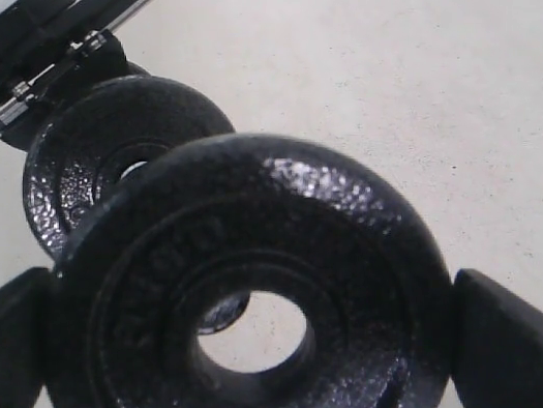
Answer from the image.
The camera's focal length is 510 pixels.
estimated depth of the plate seen at (269,302)	9.9 centimetres
the surface at (295,164) camera distance	9.4 centimetres
lens-to-disc seen at (104,162) distance	19.8 centimetres
z offset the surface at (83,110) from the surface at (457,336)	8.6 centimetres
measured depth of the surface at (102,310)	9.5 centimetres
the surface at (52,148)/the surface at (494,98) farther from lens	the surface at (494,98)
